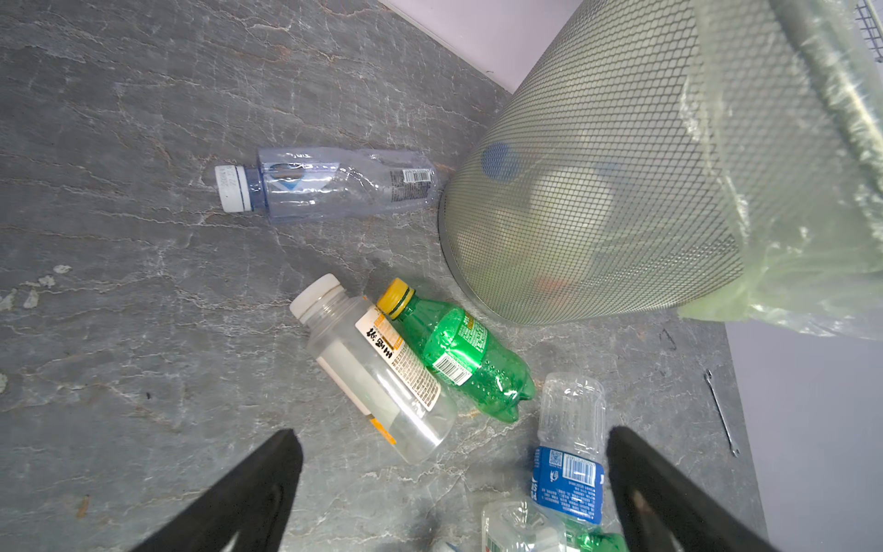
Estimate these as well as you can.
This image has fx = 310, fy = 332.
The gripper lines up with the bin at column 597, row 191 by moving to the right.
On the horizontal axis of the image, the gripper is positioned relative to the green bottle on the left.
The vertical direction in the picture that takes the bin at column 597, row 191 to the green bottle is down.
